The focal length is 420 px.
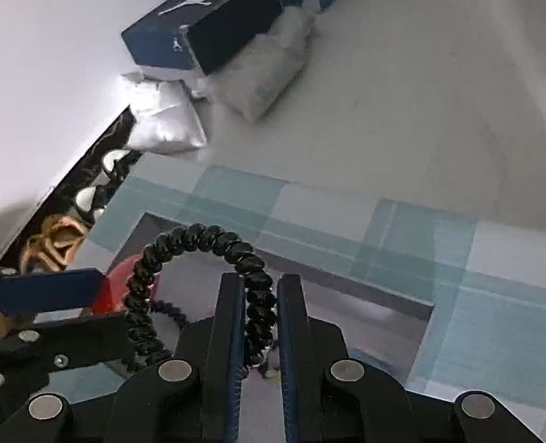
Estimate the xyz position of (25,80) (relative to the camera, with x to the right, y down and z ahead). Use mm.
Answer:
(-571, -313, 814)

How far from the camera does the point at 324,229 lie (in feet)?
0.94

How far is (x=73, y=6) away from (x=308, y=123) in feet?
2.10

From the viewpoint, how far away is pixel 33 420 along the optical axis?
0.202 ft

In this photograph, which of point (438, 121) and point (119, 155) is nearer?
point (438, 121)

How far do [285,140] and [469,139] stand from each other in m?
0.41

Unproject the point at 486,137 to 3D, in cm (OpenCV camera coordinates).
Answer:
(44.9, -16.7, 79.6)

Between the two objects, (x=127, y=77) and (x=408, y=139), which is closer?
(x=408, y=139)

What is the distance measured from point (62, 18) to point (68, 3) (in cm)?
4.0

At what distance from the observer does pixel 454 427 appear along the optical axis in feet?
0.22

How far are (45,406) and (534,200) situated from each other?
2.693 ft

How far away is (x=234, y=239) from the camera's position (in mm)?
131

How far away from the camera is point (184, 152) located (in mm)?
1000

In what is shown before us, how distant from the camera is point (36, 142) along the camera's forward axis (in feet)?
2.94

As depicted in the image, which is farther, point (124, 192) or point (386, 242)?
point (124, 192)

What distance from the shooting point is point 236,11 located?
0.92 metres

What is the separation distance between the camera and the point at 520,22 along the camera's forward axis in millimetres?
954
